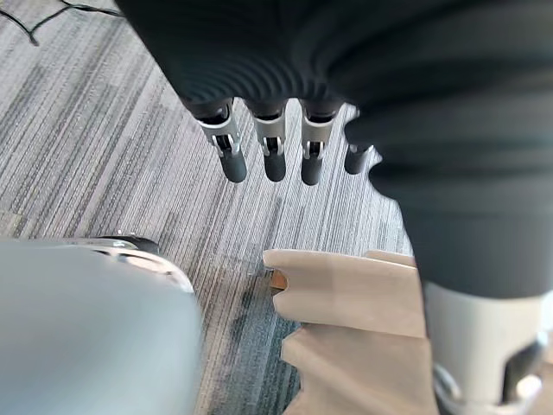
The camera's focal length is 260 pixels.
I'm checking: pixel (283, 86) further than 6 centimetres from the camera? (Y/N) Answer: Y
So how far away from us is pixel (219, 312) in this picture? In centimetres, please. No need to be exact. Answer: Pixel (219, 312) sits about 55 centimetres away.
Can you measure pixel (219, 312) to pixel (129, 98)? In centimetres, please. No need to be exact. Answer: Looks like 50 centimetres.
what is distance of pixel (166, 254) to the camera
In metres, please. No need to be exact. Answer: 0.53 metres or so.
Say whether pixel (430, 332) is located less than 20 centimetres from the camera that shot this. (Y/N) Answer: Y
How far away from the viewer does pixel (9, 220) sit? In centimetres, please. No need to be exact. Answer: The camera is 45 centimetres from pixel (9, 220).
